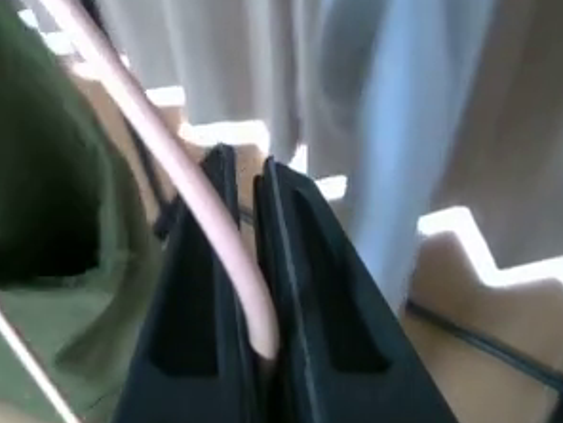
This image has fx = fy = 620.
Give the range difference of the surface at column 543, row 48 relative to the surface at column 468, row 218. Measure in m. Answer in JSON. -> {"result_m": -0.369}
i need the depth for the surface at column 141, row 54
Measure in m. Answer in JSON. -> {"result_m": 1.172}
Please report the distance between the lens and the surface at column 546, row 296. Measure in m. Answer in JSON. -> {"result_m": 1.064}
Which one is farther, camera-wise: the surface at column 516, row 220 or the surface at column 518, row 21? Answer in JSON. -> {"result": "surface at column 516, row 220"}
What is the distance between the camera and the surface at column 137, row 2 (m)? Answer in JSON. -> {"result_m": 1.049}
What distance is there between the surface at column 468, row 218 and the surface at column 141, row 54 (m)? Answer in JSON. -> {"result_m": 0.670}
